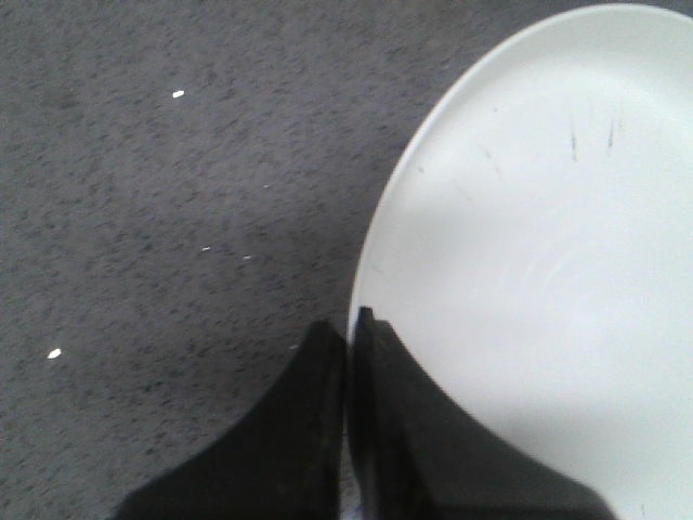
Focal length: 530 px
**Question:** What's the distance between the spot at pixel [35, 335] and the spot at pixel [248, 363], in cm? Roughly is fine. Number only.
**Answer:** 10

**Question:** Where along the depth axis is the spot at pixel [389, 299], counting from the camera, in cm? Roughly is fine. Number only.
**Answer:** 15

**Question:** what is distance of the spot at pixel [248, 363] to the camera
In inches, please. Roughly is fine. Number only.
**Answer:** 11

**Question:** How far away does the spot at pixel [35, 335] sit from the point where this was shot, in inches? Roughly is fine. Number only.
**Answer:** 10

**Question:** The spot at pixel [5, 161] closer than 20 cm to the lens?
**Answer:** No

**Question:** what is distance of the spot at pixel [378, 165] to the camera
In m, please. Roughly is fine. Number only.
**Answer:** 0.31

